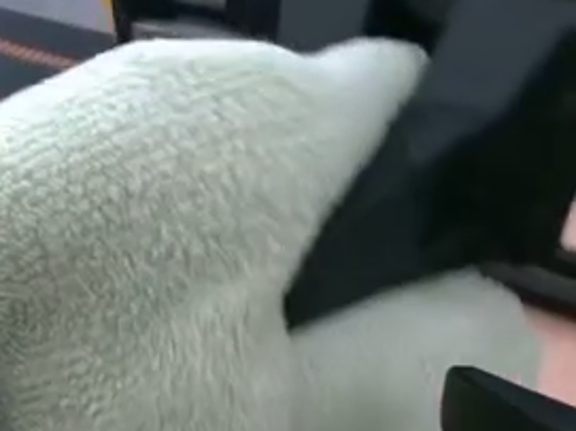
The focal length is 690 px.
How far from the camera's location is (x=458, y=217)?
0.142 m

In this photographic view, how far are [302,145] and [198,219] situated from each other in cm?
2.2

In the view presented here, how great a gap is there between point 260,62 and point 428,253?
2.03 inches

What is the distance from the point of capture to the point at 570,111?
142 millimetres

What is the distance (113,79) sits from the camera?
0.313 ft

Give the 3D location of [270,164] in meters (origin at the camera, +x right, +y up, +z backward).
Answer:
(-0.003, 0.007, -0.106)

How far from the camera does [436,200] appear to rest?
134 millimetres

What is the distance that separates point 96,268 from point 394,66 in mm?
73

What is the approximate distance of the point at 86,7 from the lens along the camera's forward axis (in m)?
3.858

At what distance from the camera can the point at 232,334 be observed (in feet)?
0.334

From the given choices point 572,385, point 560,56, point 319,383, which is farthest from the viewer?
point 572,385

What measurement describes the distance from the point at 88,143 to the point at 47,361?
0.030 m

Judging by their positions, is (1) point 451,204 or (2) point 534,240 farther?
(2) point 534,240

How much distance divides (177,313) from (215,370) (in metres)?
0.010

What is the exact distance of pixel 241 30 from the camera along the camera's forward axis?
7.58 inches

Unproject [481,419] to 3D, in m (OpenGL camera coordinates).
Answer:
(0.026, -0.029, -0.101)

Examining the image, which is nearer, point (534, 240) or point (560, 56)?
point (560, 56)

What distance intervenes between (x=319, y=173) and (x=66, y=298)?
0.149ft

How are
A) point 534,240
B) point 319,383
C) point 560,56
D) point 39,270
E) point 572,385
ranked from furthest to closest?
point 572,385
point 534,240
point 560,56
point 319,383
point 39,270

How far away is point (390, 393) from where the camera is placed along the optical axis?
0.121m

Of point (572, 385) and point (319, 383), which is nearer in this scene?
point (319, 383)

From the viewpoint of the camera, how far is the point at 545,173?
14.9 cm

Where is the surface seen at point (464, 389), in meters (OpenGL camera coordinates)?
(0.025, -0.026, -0.106)
